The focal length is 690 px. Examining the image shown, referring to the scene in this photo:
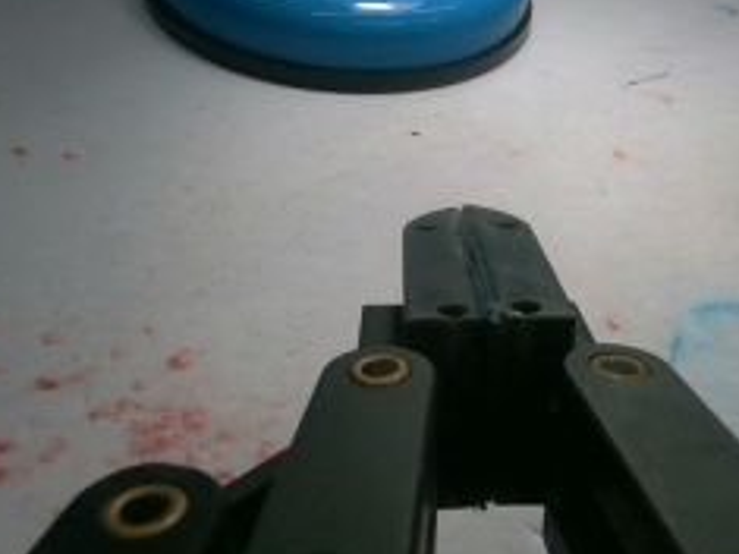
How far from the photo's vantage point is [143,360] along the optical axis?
14.4cm

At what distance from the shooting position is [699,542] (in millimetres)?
50

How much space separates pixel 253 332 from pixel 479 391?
0.077 meters

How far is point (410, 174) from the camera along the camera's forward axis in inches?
7.61

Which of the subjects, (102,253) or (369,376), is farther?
(102,253)

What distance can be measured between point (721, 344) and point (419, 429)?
121 millimetres

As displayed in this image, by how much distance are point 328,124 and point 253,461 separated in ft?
0.365

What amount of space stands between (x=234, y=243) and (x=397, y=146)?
6.0 centimetres

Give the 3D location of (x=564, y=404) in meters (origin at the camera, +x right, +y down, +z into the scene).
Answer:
(0.022, 0.015, 0.076)

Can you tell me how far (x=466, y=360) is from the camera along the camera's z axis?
0.085 meters

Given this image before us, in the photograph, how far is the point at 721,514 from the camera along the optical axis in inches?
2.09

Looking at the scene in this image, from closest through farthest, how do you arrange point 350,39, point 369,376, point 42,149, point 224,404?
point 369,376
point 224,404
point 42,149
point 350,39

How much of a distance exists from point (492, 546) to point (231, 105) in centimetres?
14.7

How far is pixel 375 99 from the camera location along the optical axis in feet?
0.717

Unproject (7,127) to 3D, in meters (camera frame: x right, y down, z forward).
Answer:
(-0.097, -0.040, 0.194)

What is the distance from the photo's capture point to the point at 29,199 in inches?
6.90

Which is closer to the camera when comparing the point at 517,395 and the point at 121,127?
the point at 517,395

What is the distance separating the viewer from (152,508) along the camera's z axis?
0.201ft

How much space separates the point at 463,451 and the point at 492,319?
1.8 cm

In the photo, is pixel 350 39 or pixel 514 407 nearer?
pixel 514 407

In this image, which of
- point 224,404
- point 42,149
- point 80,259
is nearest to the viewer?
point 224,404

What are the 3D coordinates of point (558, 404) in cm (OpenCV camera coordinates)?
(2.2, 1.5, 7.9)

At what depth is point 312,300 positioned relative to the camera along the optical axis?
158 mm
